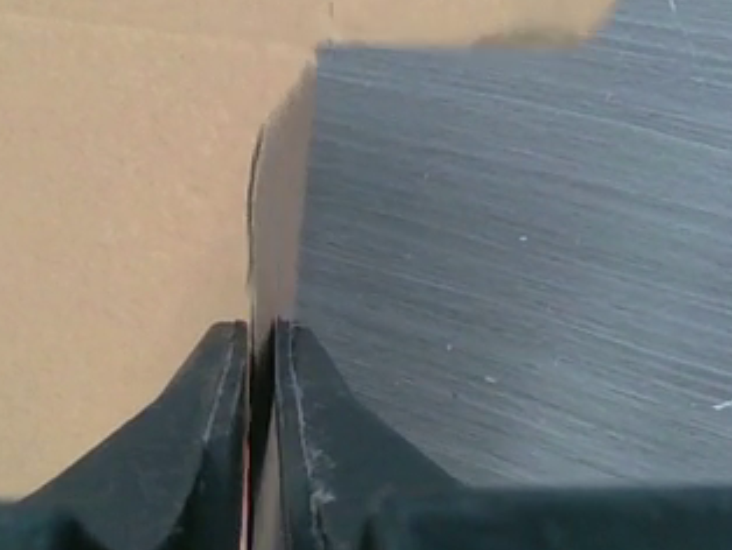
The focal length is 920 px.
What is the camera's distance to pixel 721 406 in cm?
36.4

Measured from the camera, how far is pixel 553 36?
0.174 m

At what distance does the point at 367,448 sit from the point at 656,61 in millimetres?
377

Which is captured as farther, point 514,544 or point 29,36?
point 29,36

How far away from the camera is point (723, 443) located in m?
0.358

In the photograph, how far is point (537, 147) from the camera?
42.0cm

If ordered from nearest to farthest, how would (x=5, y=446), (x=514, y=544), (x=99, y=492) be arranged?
(x=514, y=544), (x=99, y=492), (x=5, y=446)

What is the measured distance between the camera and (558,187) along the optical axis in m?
0.410

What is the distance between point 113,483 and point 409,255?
13.01 inches

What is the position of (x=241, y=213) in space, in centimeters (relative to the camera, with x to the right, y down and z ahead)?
(-2.7, -1.4, 19.8)

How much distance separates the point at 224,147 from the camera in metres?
0.196

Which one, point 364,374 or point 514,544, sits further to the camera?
point 364,374

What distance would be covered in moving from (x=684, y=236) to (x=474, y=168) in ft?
0.303

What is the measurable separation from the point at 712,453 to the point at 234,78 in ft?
0.824

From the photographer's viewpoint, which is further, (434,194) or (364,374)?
(434,194)

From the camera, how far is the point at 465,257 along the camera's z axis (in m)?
0.404

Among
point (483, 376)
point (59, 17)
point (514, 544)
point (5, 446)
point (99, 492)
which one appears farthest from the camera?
point (483, 376)

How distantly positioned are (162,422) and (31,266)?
0.472 ft

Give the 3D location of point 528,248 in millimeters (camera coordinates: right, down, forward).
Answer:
(68, -12, 401)

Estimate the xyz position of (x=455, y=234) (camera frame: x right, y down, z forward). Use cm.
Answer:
(3.9, -1.8, 40.9)

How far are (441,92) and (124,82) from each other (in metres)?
0.256

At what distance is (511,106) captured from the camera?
430 mm

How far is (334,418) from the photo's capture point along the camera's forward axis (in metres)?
0.102
